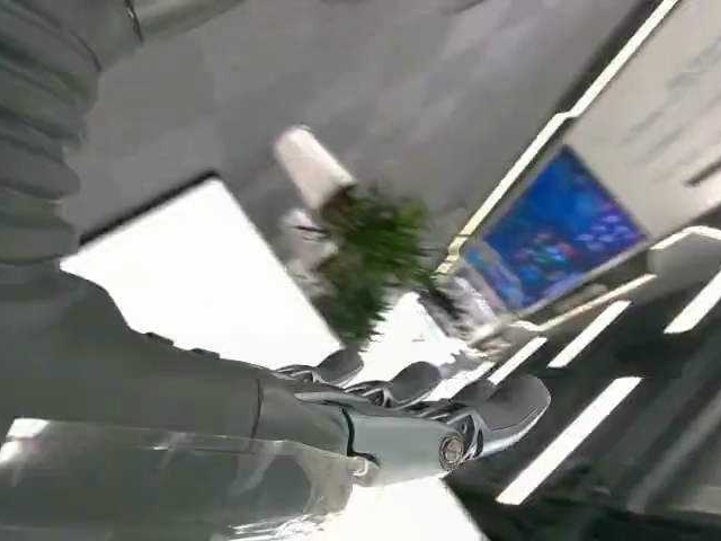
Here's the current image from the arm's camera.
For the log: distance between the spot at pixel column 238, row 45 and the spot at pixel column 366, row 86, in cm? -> 98.5 cm or so.
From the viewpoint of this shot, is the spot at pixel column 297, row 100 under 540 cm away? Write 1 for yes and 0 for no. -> 1
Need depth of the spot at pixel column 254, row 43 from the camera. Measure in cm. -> Somewhere near 206.1 cm.
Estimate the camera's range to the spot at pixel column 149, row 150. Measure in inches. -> 86.7 in from the camera.
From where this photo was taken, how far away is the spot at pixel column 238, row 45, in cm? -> Close to 201.4 cm.
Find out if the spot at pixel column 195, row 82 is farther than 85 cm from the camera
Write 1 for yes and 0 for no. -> 1
